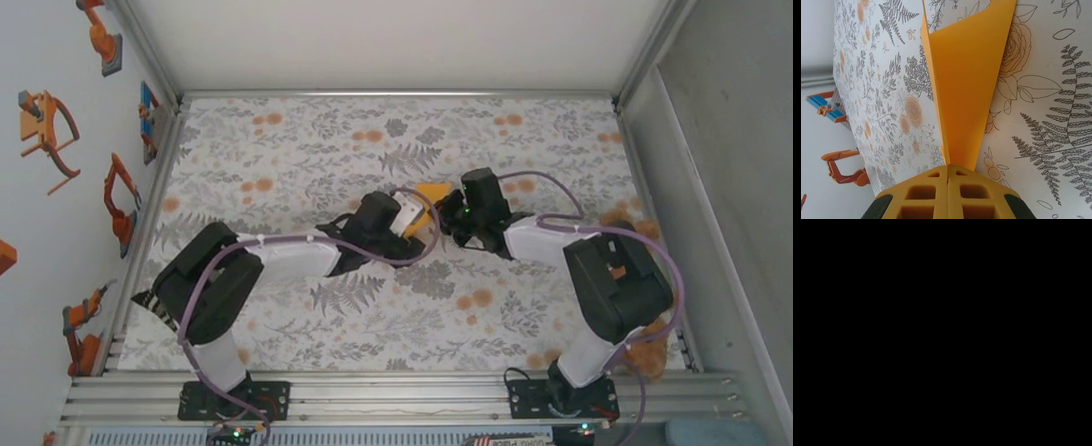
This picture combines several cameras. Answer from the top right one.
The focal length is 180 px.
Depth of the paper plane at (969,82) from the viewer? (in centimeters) 12.7
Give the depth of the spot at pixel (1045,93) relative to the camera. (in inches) 4.0
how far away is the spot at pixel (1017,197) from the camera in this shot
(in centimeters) 6.2
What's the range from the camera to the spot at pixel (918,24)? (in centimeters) 18.0
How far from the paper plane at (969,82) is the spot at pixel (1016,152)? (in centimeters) 6.0
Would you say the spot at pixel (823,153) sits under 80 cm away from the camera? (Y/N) Y.
